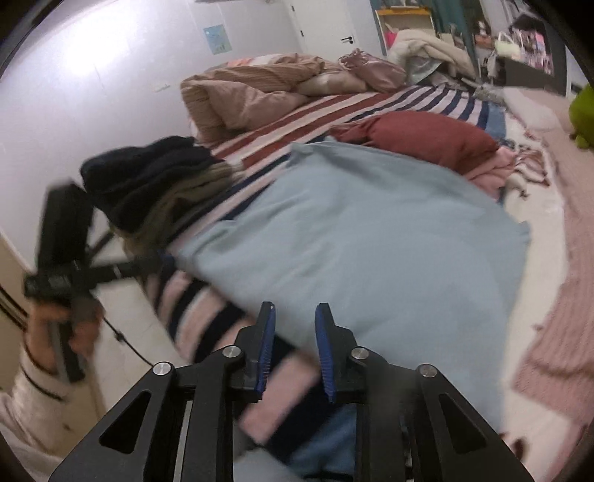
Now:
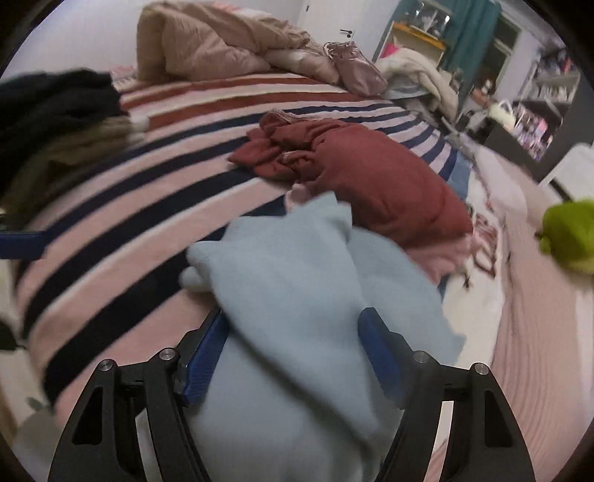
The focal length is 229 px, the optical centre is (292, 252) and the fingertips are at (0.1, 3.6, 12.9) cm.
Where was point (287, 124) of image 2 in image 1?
[346, 131]
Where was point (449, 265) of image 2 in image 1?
[497, 180]
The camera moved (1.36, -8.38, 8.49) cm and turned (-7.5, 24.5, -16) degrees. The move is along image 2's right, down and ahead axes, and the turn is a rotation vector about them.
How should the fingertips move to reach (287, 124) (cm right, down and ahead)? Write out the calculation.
Match in image 1: (346, 131)
Lens distortion: too large to triangulate
Depth ≈ 27.5 cm
Right of the camera ≈ -0.7 cm
Down from the camera ≈ -17.3 cm
Offset = (right, down, depth) - fingertips = (-0.7, -17.3, 27.5) - (0.1, 3.6, 12.9) = (-0.8, -20.9, 14.6) cm
Between the fingers? no
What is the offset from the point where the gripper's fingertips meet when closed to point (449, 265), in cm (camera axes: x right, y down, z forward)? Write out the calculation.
Match in image 1: (497, 180)
Lens distortion: too large to triangulate
Depth ≈ 22.8 cm
Right of the camera ≈ 18.8 cm
Down from the camera ≈ 1.5 cm
Offset = (right, down, depth) - fingertips = (18.8, 1.5, 22.8) - (0.1, 3.6, 12.9) = (18.7, -2.1, 9.9) cm
Between the fingers? no
